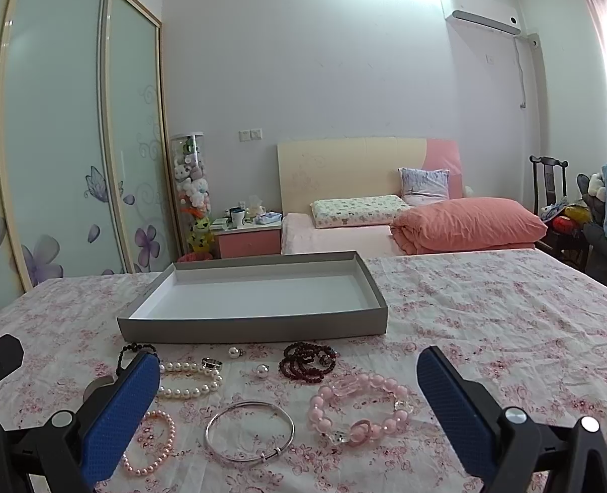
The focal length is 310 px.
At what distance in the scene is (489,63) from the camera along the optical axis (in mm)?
2126

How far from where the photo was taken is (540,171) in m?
2.031

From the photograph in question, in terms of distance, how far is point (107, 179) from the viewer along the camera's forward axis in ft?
4.713

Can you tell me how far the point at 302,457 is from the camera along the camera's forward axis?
0.611 ft

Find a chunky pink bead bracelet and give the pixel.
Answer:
(357, 413)

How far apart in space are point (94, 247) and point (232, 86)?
1579 mm

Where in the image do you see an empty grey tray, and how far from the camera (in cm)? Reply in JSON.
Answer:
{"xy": [250, 328], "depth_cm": 32.6}

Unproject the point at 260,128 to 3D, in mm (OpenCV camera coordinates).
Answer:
(-323, -908, 2250)

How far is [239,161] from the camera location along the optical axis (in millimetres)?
2313

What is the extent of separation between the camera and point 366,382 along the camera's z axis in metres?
0.258

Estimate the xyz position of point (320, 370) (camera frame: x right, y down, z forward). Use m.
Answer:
(0.017, 0.119, 0.284)

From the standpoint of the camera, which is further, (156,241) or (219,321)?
(156,241)

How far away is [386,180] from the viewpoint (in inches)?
91.18

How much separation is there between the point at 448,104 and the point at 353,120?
2.872 ft

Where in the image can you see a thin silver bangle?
(250, 430)

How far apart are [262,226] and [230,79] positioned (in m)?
1.204

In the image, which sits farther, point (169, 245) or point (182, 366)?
point (169, 245)

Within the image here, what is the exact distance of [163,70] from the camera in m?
2.052

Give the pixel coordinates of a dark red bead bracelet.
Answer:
[308, 361]

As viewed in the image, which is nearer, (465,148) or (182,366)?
(182,366)

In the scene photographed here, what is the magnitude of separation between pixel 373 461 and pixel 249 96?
2433mm

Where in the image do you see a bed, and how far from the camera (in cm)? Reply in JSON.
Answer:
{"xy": [384, 235], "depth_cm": 173.6}

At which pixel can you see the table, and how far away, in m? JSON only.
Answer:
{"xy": [515, 338], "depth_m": 0.288}
